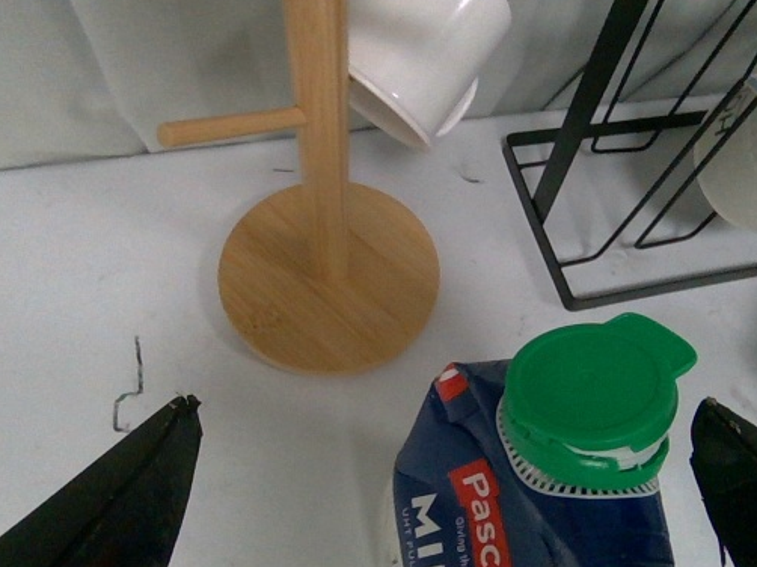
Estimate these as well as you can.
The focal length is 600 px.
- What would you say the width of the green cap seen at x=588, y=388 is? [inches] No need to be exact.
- A grasp on the green cap seen at x=588, y=388 requires a jaw opening of about 1 inch.
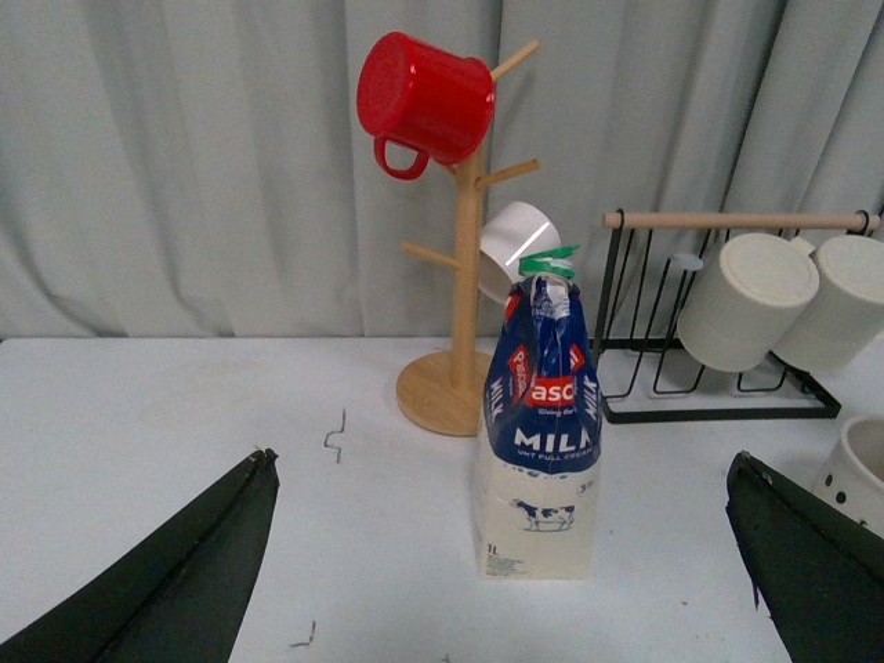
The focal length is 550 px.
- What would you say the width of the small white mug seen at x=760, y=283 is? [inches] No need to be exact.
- A grasp on the small white mug seen at x=760, y=283 requires a jaw opening of about 3 inches.
